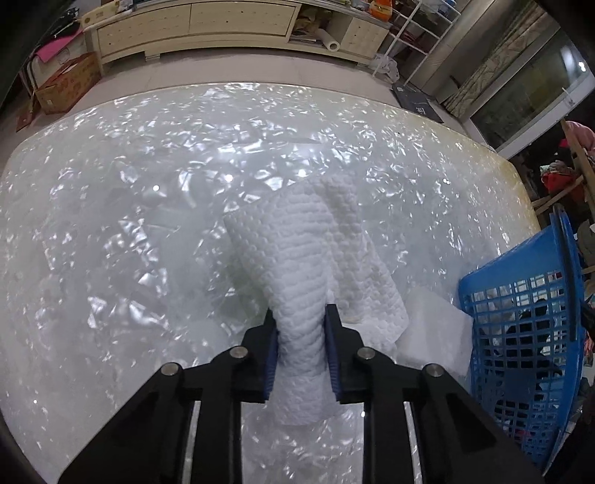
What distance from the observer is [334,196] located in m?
0.119

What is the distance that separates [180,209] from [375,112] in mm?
260

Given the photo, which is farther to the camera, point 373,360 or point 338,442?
point 338,442

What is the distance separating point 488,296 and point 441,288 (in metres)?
0.051

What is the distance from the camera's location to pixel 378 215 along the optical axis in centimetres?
19.2

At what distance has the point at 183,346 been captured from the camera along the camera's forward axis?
0.391 feet

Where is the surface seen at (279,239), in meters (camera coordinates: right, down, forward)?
(-0.010, -0.005, 0.107)

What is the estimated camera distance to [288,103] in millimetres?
209

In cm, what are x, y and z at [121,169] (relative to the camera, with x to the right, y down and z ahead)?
(-15.0, -6.6, 13.7)

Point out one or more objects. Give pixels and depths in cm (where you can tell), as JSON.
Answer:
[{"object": "blue lattice basket", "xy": [528, 317]}, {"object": "pearly white table", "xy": [130, 186], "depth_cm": 13.7}, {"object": "white quilted cloth", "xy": [303, 261], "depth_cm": 10.9}]

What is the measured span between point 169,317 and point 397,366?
12.9 cm

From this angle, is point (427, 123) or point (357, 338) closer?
point (357, 338)

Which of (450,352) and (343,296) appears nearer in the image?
(343,296)

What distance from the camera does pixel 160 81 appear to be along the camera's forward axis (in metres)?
0.700

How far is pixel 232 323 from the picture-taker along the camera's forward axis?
133 mm

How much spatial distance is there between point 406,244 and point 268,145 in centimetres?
15.1

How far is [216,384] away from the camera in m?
0.060

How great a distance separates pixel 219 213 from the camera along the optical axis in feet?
0.500
